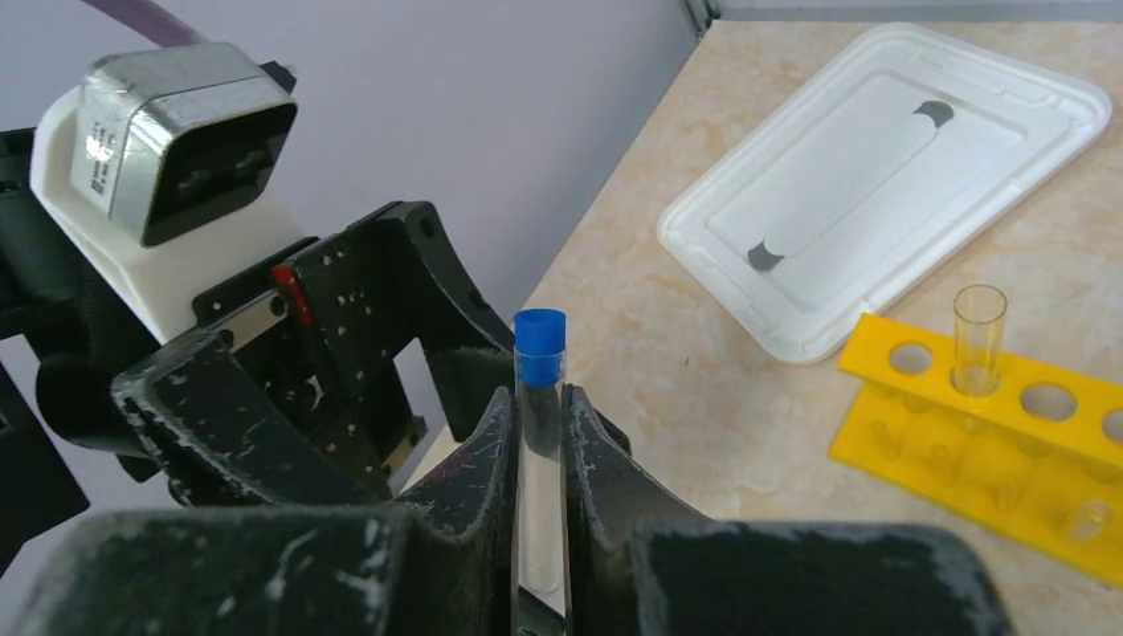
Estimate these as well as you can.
Which way, right or left, should the robot turn its wrist to bring the yellow tube rack at x=1023, y=471 to the middle of the picture?
right
Which way should I slide the picture under the crop box to centre the yellow tube rack at x=1023, y=471, left or right?
left
